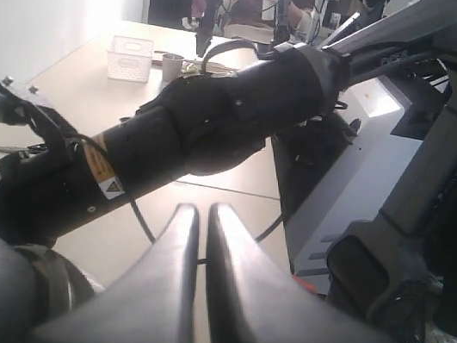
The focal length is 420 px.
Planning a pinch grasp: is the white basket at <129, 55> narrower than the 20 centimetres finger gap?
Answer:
yep
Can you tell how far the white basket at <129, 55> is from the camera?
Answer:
approx. 122.0 centimetres
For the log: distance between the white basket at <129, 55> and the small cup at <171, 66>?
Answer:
approx. 13.0 centimetres
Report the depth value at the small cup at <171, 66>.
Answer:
approx. 127.5 centimetres
